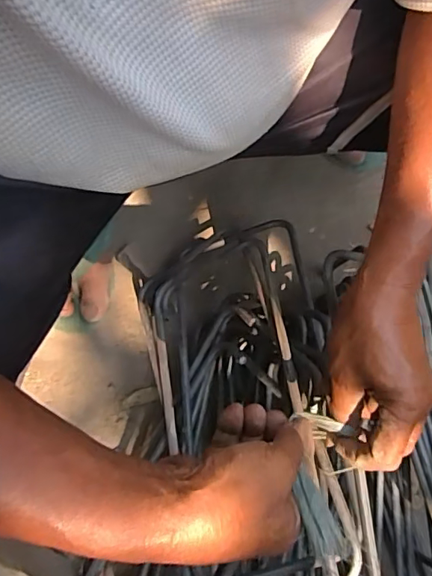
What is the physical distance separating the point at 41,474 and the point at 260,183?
490mm

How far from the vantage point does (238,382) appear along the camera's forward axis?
588 millimetres

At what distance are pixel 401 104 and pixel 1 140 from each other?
0.248 metres

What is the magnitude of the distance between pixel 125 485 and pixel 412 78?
298mm

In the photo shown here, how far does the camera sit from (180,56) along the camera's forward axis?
0.267m

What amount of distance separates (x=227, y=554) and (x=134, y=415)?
0.351m

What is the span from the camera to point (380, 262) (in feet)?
1.093

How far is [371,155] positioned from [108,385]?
0.446 meters

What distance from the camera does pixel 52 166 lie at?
0.991 ft

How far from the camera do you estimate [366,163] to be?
0.645 meters

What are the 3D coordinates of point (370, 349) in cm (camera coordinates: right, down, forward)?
(10.6, 4.1, 33.2)

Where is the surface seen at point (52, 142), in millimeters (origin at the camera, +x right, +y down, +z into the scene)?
(-87, -81, 284)

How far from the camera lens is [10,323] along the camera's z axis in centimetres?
36.6

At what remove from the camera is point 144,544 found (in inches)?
10.55

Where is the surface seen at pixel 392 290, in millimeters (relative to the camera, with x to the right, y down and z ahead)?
(123, 1, 334)

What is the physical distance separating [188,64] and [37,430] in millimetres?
207

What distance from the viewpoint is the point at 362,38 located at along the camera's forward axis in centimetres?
37.8

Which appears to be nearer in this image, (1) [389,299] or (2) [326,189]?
(1) [389,299]

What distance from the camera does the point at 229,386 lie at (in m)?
0.578
